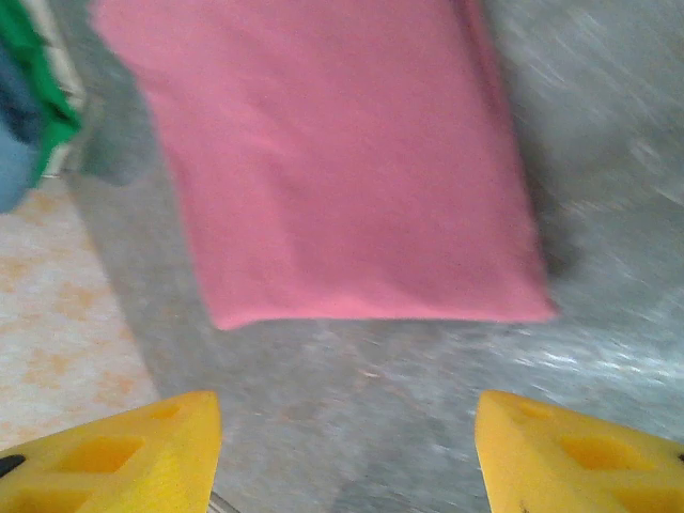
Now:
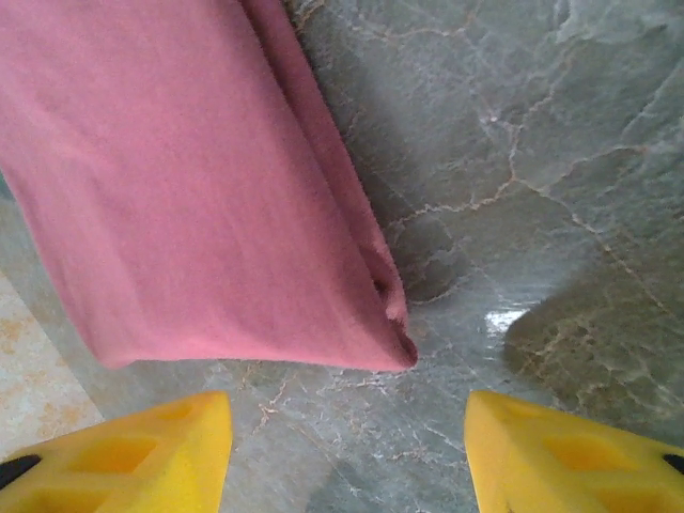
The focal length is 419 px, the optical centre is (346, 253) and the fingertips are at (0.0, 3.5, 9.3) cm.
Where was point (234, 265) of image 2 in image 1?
[403, 237]
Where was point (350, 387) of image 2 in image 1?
[463, 349]
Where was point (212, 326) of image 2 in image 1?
[368, 287]
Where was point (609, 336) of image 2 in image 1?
out of view
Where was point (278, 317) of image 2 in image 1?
[437, 279]
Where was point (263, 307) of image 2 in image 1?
[424, 270]
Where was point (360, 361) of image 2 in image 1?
[513, 313]
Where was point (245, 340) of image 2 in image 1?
[397, 298]
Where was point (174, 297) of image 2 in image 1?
[333, 262]
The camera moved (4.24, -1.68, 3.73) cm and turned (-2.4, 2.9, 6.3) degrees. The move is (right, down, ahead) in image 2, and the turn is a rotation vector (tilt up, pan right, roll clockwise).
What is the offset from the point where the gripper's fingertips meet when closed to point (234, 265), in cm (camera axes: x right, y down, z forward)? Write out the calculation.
In image 1: (403, 237)
Lens distortion: small
Corrected for the turn = (403, 237) rotated by (2.4, -2.9, -6.3) degrees = (379, 215)
Parallax in x = 379 − 234 = 145 px
Pixels from centre = 379 − 346 = 33 px
Depth = (focal length × move right − pixels from centre × move ahead) / parallax = (419 × 4.24 − 33 × 3.73) / 145 = (1776.56 − 123.09) / 145 = 1653.47 / 145 = 11.4 cm
Right of the camera = (x − centre x) × depth / focal length = (234 − 346) × 11.4 / 419 = -3.0 cm
Down from the camera = (y − centre y) × depth / focal length = (265 − 253) × 11.4 / 419 = 0.3 cm
Offset = (right, down, depth) − fingertips = (-3.0, 0.3, 11.4) − (0.0, 3.5, 9.3) = (-3.0, -3.2, 2.1) cm
Would the fingertips close on that exact spot? no
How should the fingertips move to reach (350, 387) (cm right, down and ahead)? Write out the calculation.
In image 1: (463, 349)
Lens distortion: small
Corrected for the turn = (463, 349) rotated by (2.4, -2.9, -6.3) degrees = (448, 318)
Parallax in x = 448 − 350 = 98 px
Pixels from centre = 448 − 346 = 102 px
Depth = (focal length × move right − pixels from centre × move ahead) / parallax = (419 × 4.24 − 102 × 3.73) / 98 = (1776.56 − 380.46) / 98 = 1396.1 / 98 = 14.2 cm
Right of the camera = (x − centre x) × depth / focal length = (350 − 346) × 14.2 / 419 = 0.1 cm
Down from the camera = (y − centre y) × depth / focal length = (387 − 253) × 14.2 / 419 = 4.5 cm
Offset = (right, down, depth) − fingertips = (0.1, 4.5, 14.2) − (0.0, 3.5, 9.3) = (0.1, 1.0, 4.9) cm
Would the fingertips close on that exact spot? no
